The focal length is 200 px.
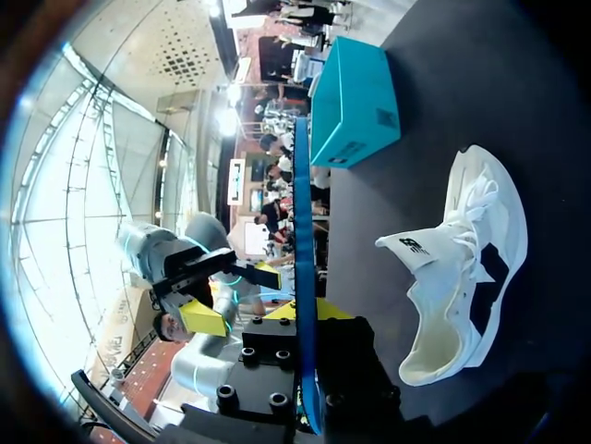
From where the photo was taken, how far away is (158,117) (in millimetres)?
3707

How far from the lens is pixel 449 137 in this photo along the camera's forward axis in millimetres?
226

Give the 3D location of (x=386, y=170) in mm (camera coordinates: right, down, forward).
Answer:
(189, -138, 434)

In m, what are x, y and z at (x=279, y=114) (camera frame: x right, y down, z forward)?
(-0.691, -2.654, 3.982)

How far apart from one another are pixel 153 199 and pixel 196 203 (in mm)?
1709

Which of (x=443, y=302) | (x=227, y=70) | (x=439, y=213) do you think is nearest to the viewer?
(x=443, y=302)

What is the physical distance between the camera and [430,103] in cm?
24.7

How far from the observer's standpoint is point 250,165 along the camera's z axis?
6.038m

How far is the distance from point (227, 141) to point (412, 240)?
6927 mm

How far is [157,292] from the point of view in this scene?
144 mm

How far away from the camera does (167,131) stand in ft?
14.021

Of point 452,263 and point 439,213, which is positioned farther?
point 439,213

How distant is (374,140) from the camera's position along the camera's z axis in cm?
39.8

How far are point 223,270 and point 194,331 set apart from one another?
109mm

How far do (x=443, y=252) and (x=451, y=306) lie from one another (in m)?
0.053

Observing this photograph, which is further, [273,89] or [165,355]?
[273,89]

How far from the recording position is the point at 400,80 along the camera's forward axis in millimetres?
317

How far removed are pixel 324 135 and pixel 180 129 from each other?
6.196 metres

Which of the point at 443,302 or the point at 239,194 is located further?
the point at 239,194

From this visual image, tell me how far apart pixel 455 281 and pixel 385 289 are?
0.331m

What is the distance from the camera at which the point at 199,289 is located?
201mm

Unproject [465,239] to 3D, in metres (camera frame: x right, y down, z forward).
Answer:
(0.142, 0.011, 0.134)

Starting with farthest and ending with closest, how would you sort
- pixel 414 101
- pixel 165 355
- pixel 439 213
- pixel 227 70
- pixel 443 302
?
pixel 227 70 → pixel 165 355 → pixel 414 101 → pixel 439 213 → pixel 443 302
